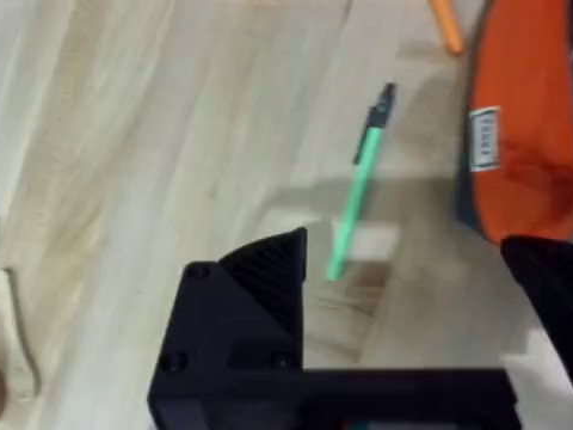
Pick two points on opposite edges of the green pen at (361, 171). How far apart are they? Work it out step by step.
Actual span ≈ 14.6 cm
Endpoints: (329, 279), (388, 83)
Span in the image = √((388 - 329)² + (279 - 83)²) = 205 px
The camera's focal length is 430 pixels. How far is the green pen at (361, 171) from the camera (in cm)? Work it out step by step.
Depth = focal length · actual span / span in the image = 430 · 14.6 / 205 = 30.6 cm
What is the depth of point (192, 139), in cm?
34.3
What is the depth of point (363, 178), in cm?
30.8
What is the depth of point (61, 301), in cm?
36.0
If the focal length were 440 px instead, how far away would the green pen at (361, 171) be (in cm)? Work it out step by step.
Depth = focal length · actual span / span in the image = 440 · 14.6 / 205 = 31.3 cm
